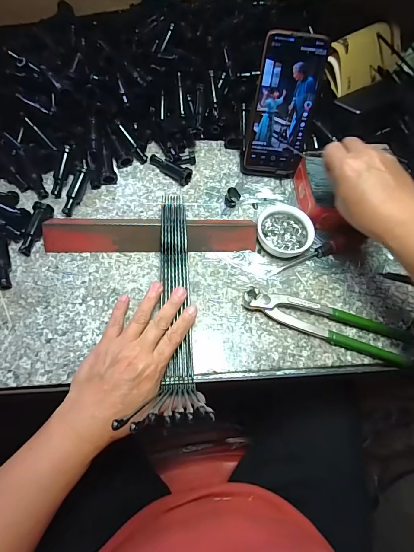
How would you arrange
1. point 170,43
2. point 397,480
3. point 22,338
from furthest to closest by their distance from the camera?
1. point 397,480
2. point 170,43
3. point 22,338

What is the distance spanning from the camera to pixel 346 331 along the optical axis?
40.3cm

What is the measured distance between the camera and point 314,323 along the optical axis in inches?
15.90

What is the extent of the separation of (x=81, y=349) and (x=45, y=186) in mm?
238

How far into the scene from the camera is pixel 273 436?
532 mm

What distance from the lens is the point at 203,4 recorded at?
1.640ft

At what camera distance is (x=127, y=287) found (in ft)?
1.314

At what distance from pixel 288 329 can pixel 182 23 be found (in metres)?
0.474

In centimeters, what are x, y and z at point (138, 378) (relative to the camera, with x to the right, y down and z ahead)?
(-6.6, 9.7, 32.7)

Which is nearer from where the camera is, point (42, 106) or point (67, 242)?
point (67, 242)

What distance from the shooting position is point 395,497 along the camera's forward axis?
1020mm

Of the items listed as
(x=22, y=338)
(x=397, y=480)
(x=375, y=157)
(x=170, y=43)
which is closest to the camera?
(x=375, y=157)

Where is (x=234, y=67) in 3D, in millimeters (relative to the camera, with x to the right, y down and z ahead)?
(41, -317, 488)

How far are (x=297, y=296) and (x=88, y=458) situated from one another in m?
0.279

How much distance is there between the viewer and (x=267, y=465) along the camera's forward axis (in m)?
0.507

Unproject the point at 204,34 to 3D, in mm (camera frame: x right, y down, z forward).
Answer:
(-4, -375, 495)

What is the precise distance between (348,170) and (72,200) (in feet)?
1.095

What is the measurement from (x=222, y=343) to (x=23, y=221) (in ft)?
0.922

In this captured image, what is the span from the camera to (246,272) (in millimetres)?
425

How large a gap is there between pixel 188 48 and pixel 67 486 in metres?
0.561

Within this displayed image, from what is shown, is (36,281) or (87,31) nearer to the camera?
(36,281)

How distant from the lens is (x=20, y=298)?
383 millimetres

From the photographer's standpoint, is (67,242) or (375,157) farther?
(67,242)
